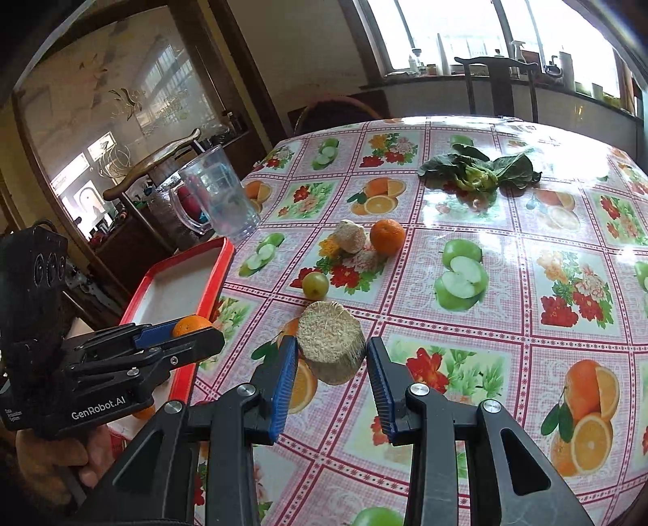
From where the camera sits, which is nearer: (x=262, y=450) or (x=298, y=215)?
(x=262, y=450)

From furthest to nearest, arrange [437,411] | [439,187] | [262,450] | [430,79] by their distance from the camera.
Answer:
[430,79] > [439,187] > [262,450] > [437,411]

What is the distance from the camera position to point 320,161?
16.95 inches

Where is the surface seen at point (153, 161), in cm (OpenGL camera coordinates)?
(-59.3, 39.2, -61.1)

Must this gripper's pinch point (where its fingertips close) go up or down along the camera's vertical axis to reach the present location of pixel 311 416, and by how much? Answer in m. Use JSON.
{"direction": "down", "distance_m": 0.066}

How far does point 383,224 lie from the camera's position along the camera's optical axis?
238 mm

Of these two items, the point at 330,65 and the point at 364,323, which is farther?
the point at 330,65

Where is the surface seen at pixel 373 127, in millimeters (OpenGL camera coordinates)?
(84, 291, -414)

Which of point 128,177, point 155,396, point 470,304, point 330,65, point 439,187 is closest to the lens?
point 470,304

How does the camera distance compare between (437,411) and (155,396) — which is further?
(155,396)

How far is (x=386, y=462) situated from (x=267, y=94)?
197.1 centimetres

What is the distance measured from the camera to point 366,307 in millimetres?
217

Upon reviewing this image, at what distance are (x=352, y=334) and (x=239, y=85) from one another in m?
1.838

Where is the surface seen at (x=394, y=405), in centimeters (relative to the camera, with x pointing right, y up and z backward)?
(2.1, -4.2, -7.2)

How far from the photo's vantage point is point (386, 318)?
20.3 cm

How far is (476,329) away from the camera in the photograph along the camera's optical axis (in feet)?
0.547

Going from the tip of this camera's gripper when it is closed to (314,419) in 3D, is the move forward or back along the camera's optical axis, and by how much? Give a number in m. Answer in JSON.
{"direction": "forward", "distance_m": 0.032}

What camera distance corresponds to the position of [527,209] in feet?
0.723

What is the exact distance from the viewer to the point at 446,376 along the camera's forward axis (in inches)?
6.01

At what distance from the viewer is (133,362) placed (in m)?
0.095

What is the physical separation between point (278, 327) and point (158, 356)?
13.3 cm

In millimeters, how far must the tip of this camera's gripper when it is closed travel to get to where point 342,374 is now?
20

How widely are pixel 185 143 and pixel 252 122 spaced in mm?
860

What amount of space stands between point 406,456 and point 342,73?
6.084 ft

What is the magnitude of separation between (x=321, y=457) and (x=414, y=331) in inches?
4.65

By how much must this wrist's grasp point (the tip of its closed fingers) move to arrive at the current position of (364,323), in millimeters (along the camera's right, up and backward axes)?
(27, -1, -77)

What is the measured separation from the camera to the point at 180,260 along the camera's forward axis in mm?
375
